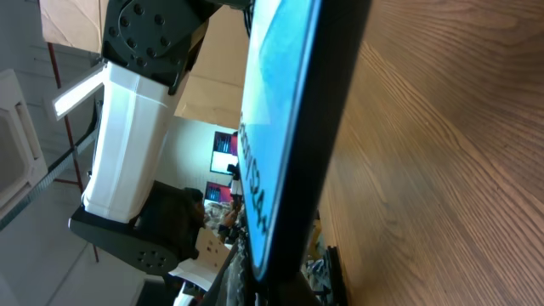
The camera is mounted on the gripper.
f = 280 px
Query: checking depth order, the spot at pixel <166, 95> or the spot at pixel <432, 223> nearer the camera?
Result: the spot at pixel <166, 95>
Query: checking depth order, the spot at pixel <130, 31> or the spot at pixel <178, 150> nearer the camera?
Result: the spot at pixel <130, 31>
Query: checking depth order, the spot at pixel <237, 223> or the spot at pixel <429, 291> nearer the camera?
Result: the spot at pixel <429, 291>
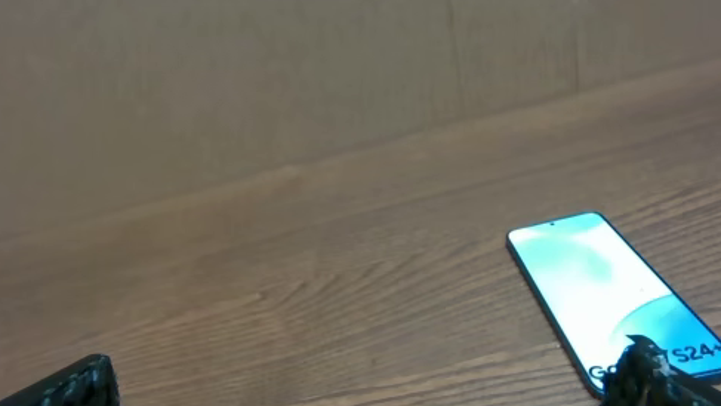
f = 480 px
Query: checking depth order, the spot at pixel <526, 8> or the spot at pixel <111, 313> nearer the camera?
Result: the spot at pixel <111, 313>
Query: checking depth order, the spot at pixel <714, 264> or the spot at pixel <107, 140> nearer the camera?
Result: the spot at pixel <714, 264>
Query: checking depth order, the spot at pixel <658, 197> or the spot at pixel <400, 95> nearer the camera?
Result: the spot at pixel <658, 197>
